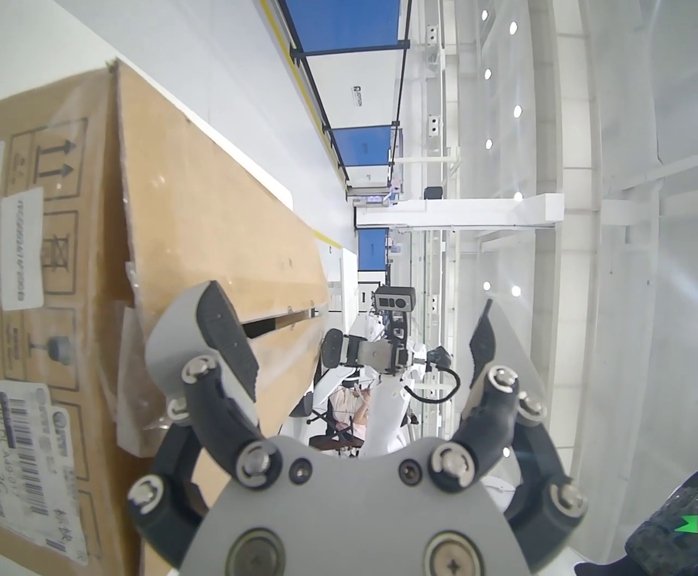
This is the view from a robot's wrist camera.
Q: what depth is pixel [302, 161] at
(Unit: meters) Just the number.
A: 2.891
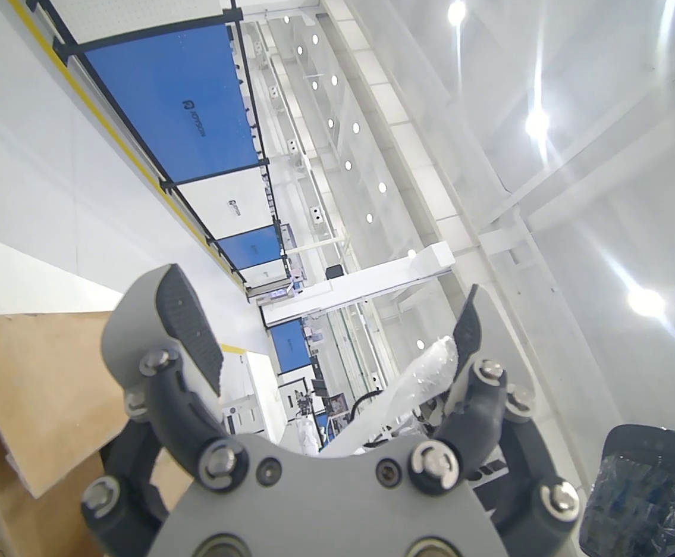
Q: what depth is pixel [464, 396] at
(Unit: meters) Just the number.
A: 0.079
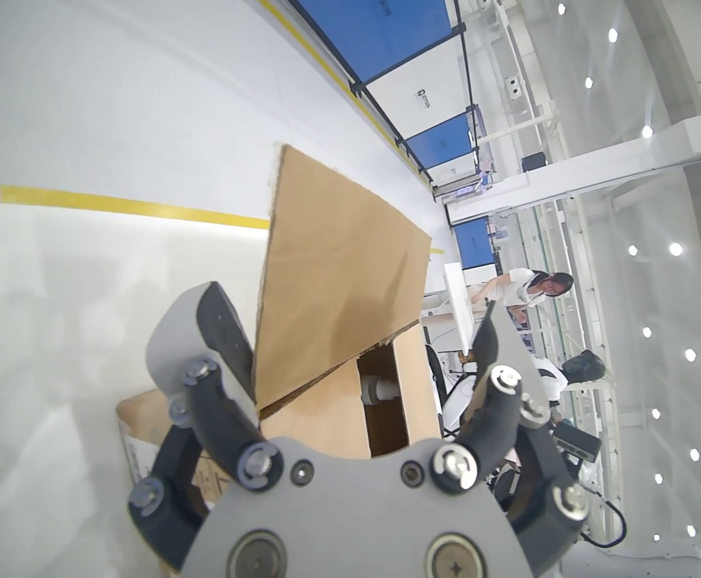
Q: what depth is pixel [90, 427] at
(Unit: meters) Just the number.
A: 0.174
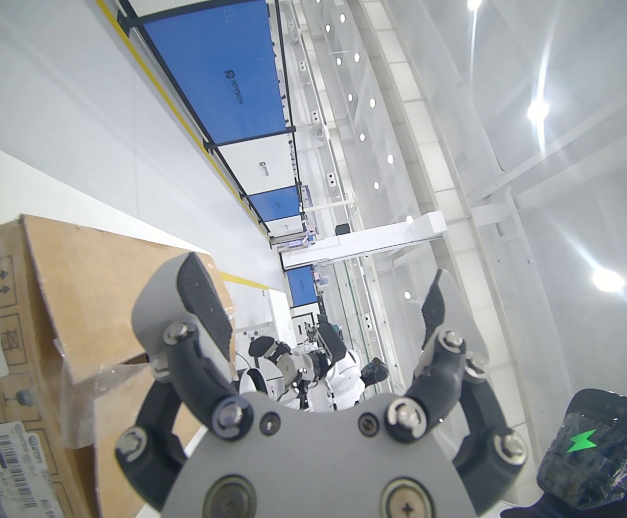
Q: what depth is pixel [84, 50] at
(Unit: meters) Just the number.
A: 1.121
